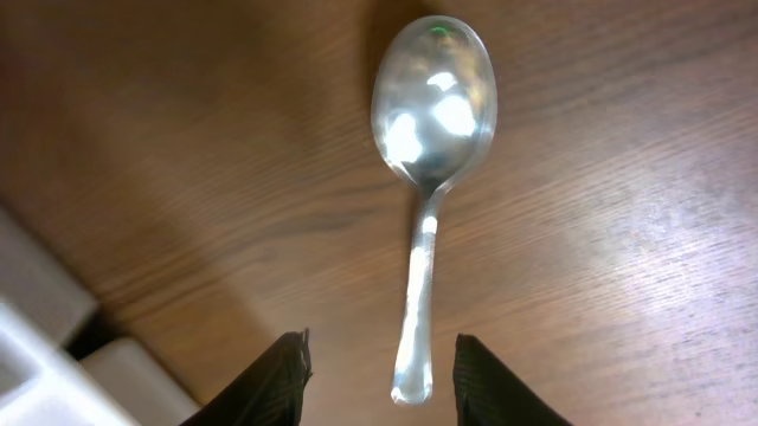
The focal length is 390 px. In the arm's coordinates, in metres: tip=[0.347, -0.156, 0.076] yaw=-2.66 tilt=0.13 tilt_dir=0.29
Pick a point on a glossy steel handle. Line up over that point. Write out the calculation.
Glossy steel handle: at (411, 380)
Going straight down, the gripper lands at: (401, 216)
Gap right in the image ≈ 0.009 m
Gap up in the image ≈ -0.098 m
Image right, in the arm's axes = (cos(yaw), sin(yaw)) = (cos(-2.66), sin(-2.66)) = (-0.886, -0.463)
Image up, in the arm's axes = (-sin(yaw), cos(yaw)) = (0.463, -0.886)
Move = gap right × image right + gap up × image up = 0.009 × (-0.886, -0.463) + (-0.098) × (0.463, -0.886) = (-0.053, 0.083) m
Target = tip + move = (0.347, -0.156) + (-0.053, 0.083) = (0.294, -0.073) m
Length of the move = √((-0.053)² + 0.083²) = 0.098 m
Already lined up (within 0.02 m)? 0.098 ≥ 0.02, so no
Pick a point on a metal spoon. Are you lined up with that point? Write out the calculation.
Metal spoon: at (435, 94)
Going straight down, the gripper lands at: (401, 216)
Gap right in the image ≈ 0.012 m
Gap up in the image ≈ 0.055 m
Image right, in the arm's axes = (cos(yaw), sin(yaw)) = (cos(-2.66), sin(-2.66)) = (-0.886, -0.463)
Image up, in the arm's axes = (-sin(yaw), cos(yaw)) = (0.463, -0.886)
Move = gap right × image right + gap up × image up = 0.012 × (-0.886, -0.463) + 0.055 × (0.463, -0.886) = (0.015, -0.054) m
Target = tip + move = (0.347, -0.156) + (0.015, -0.054) = (0.362, -0.210) m
Length of the move = √(0.015² + (-0.054)²) = 0.056 m
Lined up (within 0.02 m)? 0.056 ≥ 0.02, so no
